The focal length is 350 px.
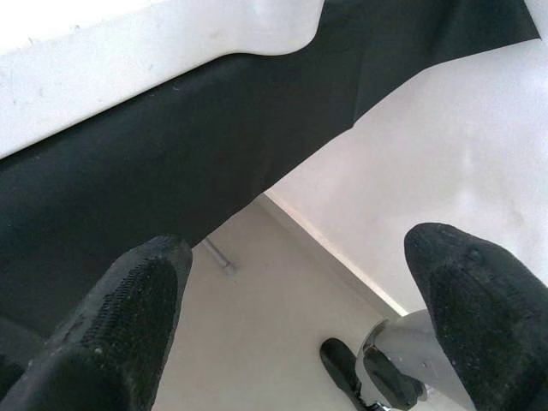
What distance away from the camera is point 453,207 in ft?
1.649

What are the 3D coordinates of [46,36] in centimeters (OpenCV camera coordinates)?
(-8.9, -6.5, 13.4)

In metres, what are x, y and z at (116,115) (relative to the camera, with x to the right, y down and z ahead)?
(-0.084, -0.046, 0.180)

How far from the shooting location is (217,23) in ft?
0.592

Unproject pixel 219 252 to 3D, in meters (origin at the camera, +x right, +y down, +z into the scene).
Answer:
(-0.145, 0.119, 0.875)

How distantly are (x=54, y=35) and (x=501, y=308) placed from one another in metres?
0.169

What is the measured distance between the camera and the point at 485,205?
0.468 metres

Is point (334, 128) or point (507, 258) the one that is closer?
point (507, 258)

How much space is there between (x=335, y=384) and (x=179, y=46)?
0.786 metres

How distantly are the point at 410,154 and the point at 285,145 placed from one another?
0.274m

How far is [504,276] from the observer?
0.223ft

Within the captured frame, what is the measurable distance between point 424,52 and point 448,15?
0.122 feet

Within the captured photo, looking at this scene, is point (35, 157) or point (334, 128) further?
point (334, 128)

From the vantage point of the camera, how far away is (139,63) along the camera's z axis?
16.8 centimetres

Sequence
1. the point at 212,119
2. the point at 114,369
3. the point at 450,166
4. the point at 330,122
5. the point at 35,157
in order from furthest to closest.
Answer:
the point at 450,166
the point at 330,122
the point at 212,119
the point at 35,157
the point at 114,369

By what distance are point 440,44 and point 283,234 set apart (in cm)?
61.2

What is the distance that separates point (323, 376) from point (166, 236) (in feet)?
2.598

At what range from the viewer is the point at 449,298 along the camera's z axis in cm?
7.9

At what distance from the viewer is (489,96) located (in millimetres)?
393

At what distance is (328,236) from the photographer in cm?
79.4

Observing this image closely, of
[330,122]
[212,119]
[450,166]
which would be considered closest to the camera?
[212,119]

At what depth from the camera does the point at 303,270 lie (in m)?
0.865
